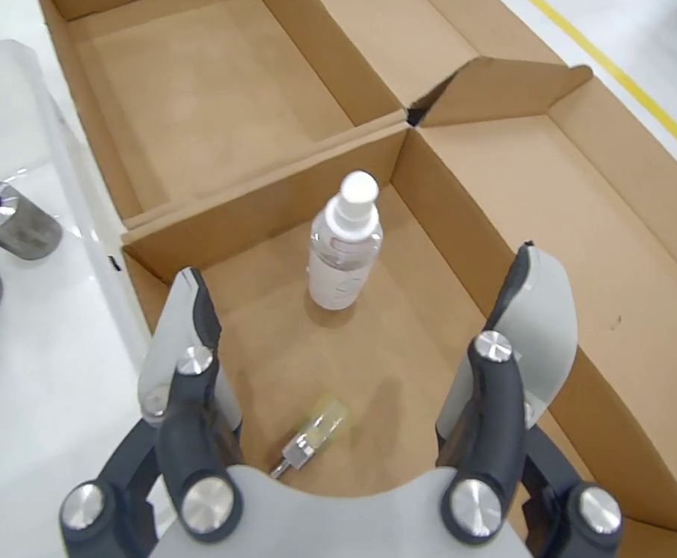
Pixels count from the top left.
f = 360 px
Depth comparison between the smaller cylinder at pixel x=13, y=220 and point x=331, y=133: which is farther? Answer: point x=331, y=133
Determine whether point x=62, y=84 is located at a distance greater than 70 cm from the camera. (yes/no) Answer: No.
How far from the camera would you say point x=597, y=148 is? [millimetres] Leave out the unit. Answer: 326
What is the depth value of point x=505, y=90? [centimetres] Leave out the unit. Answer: 27.2
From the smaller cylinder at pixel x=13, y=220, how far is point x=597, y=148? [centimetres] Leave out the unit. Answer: 48.9
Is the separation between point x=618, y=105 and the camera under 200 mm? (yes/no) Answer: No.
